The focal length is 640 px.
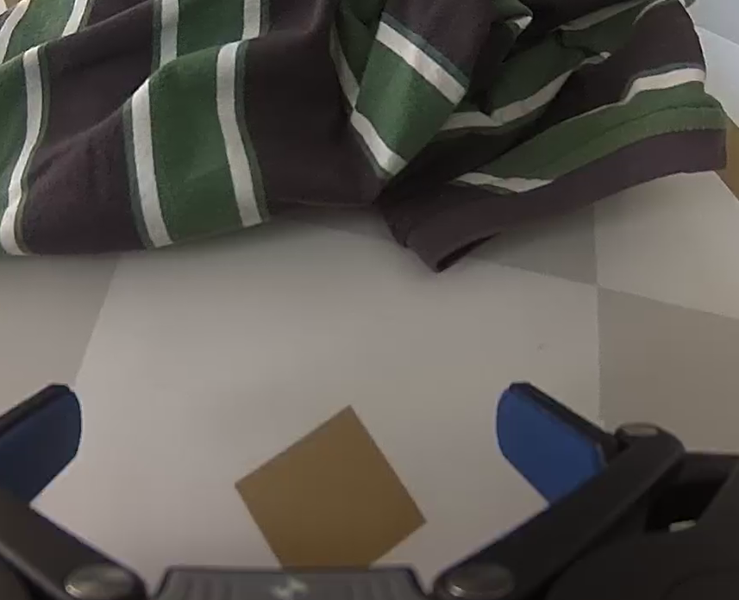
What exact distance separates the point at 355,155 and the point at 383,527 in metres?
0.12

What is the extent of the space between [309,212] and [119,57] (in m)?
0.09

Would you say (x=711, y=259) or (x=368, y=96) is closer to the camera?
(x=368, y=96)

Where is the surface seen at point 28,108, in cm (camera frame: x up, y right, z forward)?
(6.7, -12.0, 19.8)

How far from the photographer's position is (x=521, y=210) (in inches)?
8.61

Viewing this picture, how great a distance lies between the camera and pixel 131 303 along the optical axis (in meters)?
0.20

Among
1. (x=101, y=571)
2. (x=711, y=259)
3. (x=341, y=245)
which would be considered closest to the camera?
(x=101, y=571)

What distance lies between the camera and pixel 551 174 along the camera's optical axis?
21.9 cm

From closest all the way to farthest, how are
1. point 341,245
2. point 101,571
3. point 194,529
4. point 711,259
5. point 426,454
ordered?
1. point 101,571
2. point 194,529
3. point 426,454
4. point 341,245
5. point 711,259

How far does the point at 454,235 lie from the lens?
0.21 metres

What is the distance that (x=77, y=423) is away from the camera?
0.434ft

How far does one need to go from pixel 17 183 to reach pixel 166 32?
72 mm

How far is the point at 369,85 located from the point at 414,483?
12.4 cm

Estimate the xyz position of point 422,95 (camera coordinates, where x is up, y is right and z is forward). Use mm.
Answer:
(61, 17, 186)

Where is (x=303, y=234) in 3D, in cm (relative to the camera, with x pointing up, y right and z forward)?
(2.3, -2.3, 22.5)

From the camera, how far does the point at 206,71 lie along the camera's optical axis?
19.0 cm

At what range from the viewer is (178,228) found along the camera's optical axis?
190 millimetres

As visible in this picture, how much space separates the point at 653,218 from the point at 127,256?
0.21 metres

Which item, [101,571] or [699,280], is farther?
[699,280]

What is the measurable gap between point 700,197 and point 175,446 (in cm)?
24.6

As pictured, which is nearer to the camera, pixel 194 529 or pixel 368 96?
pixel 194 529

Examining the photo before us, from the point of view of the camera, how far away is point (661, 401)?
22.1cm

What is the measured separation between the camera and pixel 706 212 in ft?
0.87
